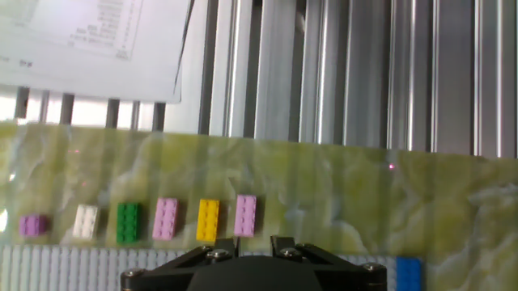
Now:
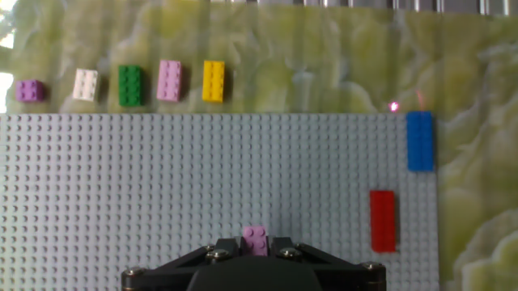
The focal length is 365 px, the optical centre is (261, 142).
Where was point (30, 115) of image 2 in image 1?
[32, 246]
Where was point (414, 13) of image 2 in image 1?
[407, 153]
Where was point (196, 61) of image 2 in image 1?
[192, 196]
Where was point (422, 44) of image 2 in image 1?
[414, 185]
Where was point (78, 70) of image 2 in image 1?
[80, 206]
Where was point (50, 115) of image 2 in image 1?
[51, 247]
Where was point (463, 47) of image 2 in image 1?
[454, 189]
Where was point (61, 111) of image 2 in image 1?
[61, 244]
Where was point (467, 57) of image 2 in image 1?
[458, 200]
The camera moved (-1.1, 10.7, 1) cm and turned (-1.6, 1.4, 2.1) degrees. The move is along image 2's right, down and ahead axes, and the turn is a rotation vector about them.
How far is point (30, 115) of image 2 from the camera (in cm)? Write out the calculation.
In image 1: (32, 246)
Lens distortion: small
Without the rotation = (32, 246) rotated by (1.6, -1.4, -2.1) degrees = (25, 245)
Shift in y = 245 - 115 = 130 px
Pixels from centre = 245 - 142 = 103 px
Depth = (focal length * move down - pixels from centre * move ahead) / shift = (365 * 10.7 - 103 * 1) / 130 = (3905.5 - 103) / 130 = 3802.5 / 130 = 29.2 cm
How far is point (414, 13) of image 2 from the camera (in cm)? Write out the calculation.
In image 1: (407, 153)
Lens distortion: small
Without the rotation = (407, 153) rotated by (1.6, -1.4, -2.1) degrees = (397, 138)
Shift in y = 138 - 13 = 125 px
Pixels from centre = 138 - 142 = -4 px
Depth = (focal length * move down - pixels from centre * move ahead) / shift = (365 * 10.7 - (-4) * 1) / 125 = (3905.5 - (-4)) / 125 = 3909.5 / 125 = 31.3 cm
